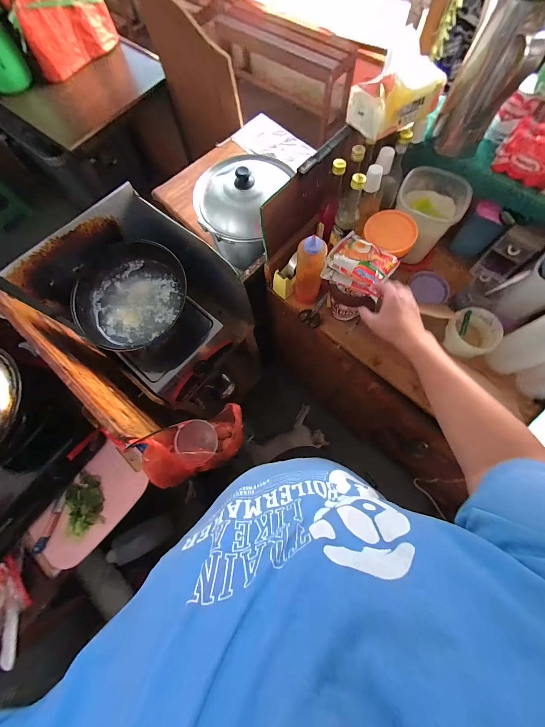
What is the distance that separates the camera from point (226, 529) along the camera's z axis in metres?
0.306

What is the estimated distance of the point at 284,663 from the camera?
0.162m

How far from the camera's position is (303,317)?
77.5cm

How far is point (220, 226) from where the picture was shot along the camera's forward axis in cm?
79.1

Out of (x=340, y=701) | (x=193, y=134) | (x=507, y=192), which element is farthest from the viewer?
(x=193, y=134)

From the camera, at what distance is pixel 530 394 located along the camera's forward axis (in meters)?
0.698

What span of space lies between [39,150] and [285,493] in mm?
2333

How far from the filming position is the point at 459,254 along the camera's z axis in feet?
2.673

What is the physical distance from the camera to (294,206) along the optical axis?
2.188 ft

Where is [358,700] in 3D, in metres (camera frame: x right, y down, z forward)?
(0.044, 0.173, 0.138)

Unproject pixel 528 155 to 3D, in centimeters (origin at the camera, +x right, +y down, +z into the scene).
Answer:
(56.0, -45.5, 59.0)

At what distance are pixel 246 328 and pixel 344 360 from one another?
346 millimetres

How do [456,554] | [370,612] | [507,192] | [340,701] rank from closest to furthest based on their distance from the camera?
[340,701]
[370,612]
[456,554]
[507,192]

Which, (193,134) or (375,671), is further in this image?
(193,134)

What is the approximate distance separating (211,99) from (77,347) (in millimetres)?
1172

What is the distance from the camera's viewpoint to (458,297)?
0.744m

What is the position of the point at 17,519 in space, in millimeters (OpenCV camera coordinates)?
(-657, 402, 696)

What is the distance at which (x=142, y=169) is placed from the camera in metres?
1.807

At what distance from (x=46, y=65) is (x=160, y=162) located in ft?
2.108

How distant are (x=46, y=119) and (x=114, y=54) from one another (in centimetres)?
50.6

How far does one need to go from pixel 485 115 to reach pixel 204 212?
70.0 centimetres

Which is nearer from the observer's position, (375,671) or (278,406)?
(375,671)

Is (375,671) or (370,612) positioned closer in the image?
(375,671)
